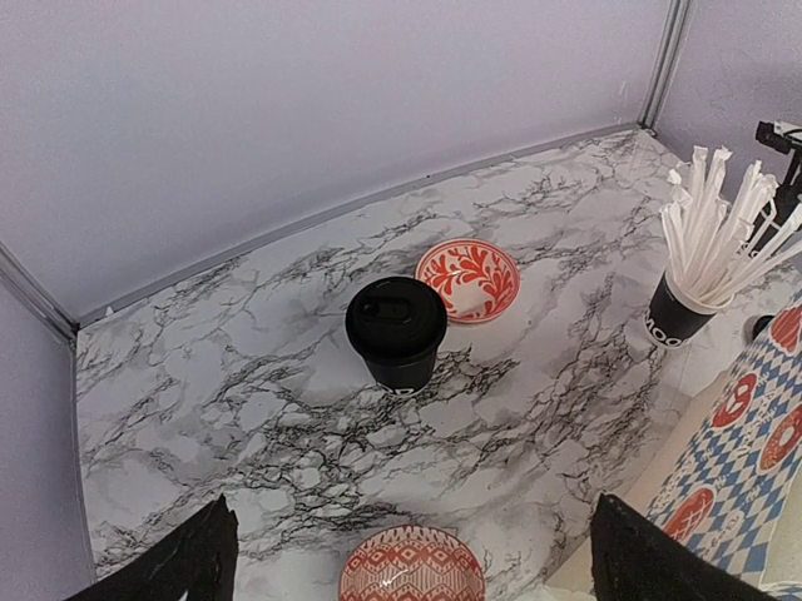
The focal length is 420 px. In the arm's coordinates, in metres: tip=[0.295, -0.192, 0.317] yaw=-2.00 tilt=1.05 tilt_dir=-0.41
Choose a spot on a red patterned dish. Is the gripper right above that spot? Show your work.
Red patterned dish: at (405, 562)
Spot straight below the gripper: (423, 559)
Offset right in the picture ≈ -0.016 m
Offset up in the picture ≈ -0.003 m
Picture right, in the arm's axes = (cos(yaw), sin(yaw)) = (cos(-2.00), sin(-2.00)) = (-0.416, -0.909)
Picture up, in the arm's axes = (-sin(yaw), cos(yaw)) = (0.909, -0.416)
Move = offset right × picture right + offset up × picture up = -0.016 × (-0.416, -0.909) + (-0.003) × (0.909, -0.416) = (0.004, 0.016) m
New position = tip + move = (0.295, -0.192) + (0.004, 0.016) = (0.299, -0.176) m
Distance to move = √(0.004² + 0.016²) = 0.016 m
Lined up (within 0.02 m)? 0.016 < 0.02, so yes
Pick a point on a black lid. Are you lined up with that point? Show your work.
Black lid: at (396, 318)
Spot straight below the gripper: (423, 559)
Offset right in the picture ≈ -0.018 m
Offset up in the picture ≈ 0.191 m
Picture right, in the arm's axes = (cos(yaw), sin(yaw)) = (cos(-2.00), sin(-2.00)) = (-0.416, -0.909)
Picture up, in the arm's axes = (-sin(yaw), cos(yaw)) = (0.909, -0.416)
Move = offset right × picture right + offset up × picture up = -0.018 × (-0.416, -0.909) + 0.191 × (0.909, -0.416) = (0.181, -0.063) m
New position = tip + move = (0.295, -0.192) + (0.181, -0.063) = (0.476, -0.255) m
Distance to move = √(0.181² + (-0.063)²) = 0.192 m
Lined up (within 0.02 m)? 0.192 ≥ 0.02, so no
